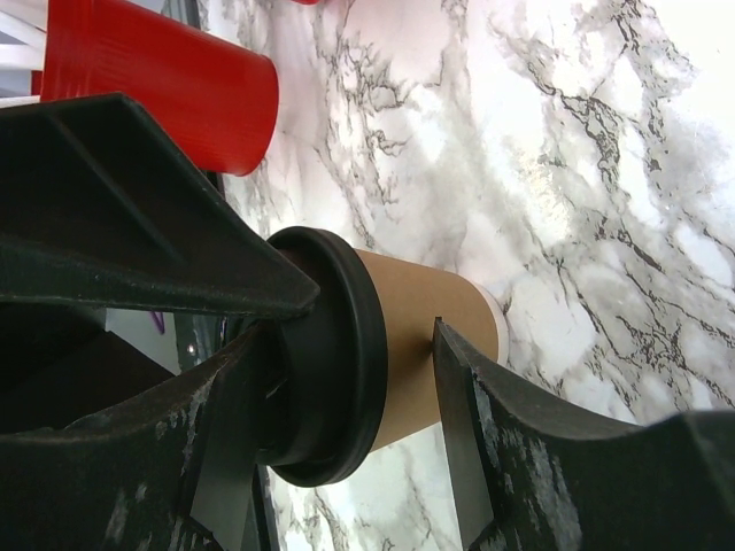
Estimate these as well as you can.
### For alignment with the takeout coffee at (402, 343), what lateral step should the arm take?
right: 1.6 cm

